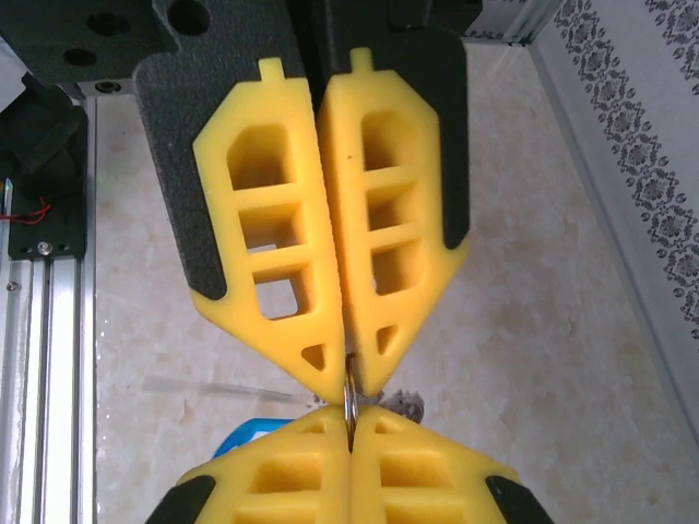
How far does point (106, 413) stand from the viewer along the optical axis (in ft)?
1.393

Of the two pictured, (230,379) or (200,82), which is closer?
(200,82)

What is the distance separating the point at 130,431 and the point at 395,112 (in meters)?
0.457

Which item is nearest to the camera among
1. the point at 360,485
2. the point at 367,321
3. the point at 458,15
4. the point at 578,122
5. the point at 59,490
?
the point at 360,485

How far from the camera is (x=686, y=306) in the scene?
0.595 metres

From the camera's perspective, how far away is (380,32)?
72mm

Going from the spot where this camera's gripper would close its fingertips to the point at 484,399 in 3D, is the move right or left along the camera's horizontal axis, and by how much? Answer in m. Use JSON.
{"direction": "right", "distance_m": 0.164}

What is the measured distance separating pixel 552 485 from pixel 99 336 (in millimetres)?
540

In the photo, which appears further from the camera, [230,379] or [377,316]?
[230,379]

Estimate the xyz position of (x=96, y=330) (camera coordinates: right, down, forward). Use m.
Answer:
(-0.267, 0.067, 0.449)

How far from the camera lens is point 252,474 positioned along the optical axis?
0.066m

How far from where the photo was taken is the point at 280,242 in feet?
0.326

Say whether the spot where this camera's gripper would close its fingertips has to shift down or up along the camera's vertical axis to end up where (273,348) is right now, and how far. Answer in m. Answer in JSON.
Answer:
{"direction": "up", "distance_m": 0.020}

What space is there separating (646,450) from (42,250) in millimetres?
763

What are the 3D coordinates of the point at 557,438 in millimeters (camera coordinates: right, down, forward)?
(258, 213, 528)

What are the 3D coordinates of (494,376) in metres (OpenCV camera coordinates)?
(0.181, 0.137, 0.537)

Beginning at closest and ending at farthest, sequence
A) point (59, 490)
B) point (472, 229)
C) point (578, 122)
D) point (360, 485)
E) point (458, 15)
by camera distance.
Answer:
point (360, 485)
point (458, 15)
point (59, 490)
point (472, 229)
point (578, 122)

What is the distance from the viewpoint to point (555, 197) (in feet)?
2.194

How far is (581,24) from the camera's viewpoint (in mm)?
719

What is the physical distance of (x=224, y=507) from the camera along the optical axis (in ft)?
0.187

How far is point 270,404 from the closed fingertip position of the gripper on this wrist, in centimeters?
39.7

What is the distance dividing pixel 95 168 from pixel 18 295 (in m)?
0.168

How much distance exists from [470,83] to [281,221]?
73.1 centimetres

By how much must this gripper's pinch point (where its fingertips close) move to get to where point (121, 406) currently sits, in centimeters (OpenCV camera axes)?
(-23.1, 10.6, 33.6)

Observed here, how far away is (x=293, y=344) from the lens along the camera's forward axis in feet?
0.261

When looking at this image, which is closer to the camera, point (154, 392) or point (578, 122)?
point (154, 392)

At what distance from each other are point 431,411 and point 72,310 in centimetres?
41.2
